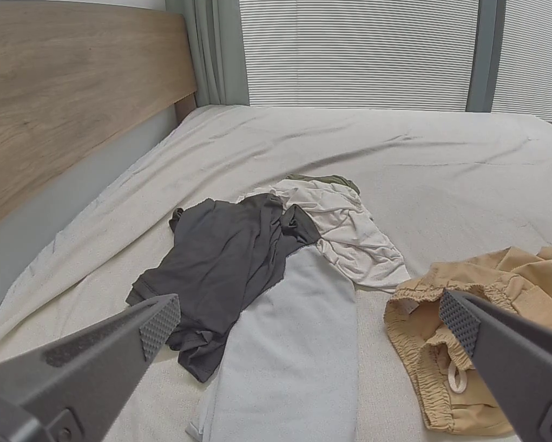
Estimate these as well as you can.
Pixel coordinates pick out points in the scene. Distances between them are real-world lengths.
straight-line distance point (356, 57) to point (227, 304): 138.2 cm
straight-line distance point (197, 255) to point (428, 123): 110.5 cm
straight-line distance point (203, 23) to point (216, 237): 111.9 cm
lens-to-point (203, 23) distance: 107.1 cm
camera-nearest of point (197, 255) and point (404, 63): Point (197, 255)
